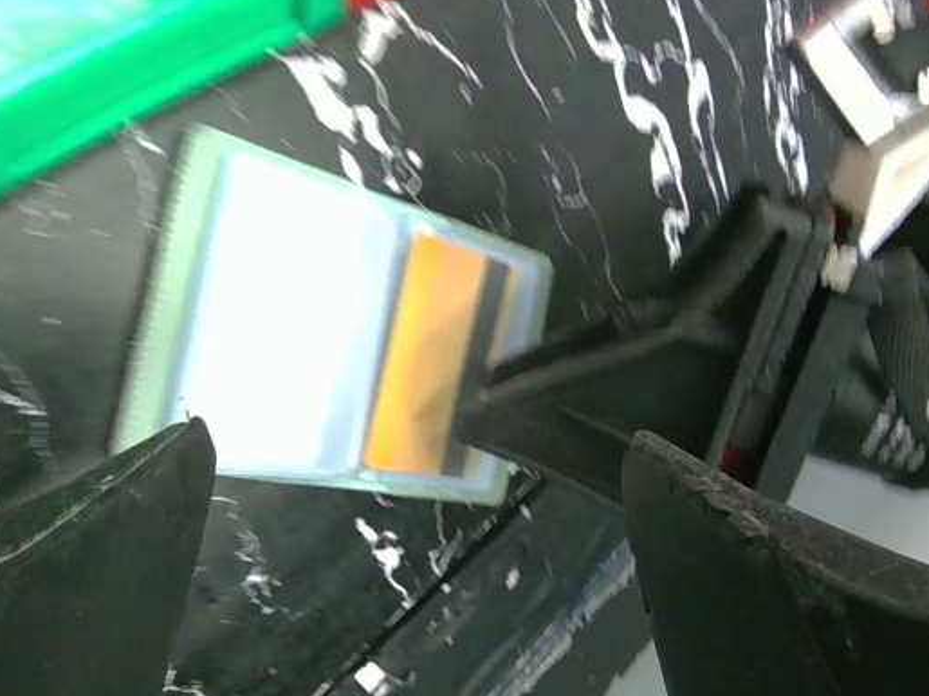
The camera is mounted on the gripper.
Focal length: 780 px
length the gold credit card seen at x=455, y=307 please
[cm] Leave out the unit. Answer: 8.6
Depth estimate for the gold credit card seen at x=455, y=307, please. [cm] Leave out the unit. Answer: 29.1
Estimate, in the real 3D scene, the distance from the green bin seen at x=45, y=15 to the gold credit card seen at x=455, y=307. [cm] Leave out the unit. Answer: 16.0
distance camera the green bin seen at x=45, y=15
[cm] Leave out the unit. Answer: 20.9
